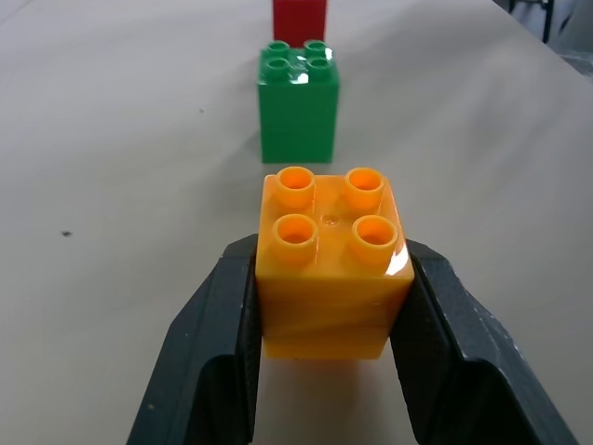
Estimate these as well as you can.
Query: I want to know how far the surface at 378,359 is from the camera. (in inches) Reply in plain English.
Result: As far as I can tell, the surface at 378,359 is 3.6 in from the camera.
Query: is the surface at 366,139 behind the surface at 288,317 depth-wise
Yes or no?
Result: yes
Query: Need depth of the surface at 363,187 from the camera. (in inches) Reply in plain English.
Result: The depth of the surface at 363,187 is 3.6 in.
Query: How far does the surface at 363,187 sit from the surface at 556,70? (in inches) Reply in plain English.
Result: The segment joining the surface at 556,70 and the surface at 363,187 has a length of 8.6 in.
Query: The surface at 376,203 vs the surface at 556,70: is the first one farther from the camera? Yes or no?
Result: no
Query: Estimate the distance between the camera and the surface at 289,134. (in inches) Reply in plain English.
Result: The distance between the lens and the surface at 289,134 is 6.3 in.
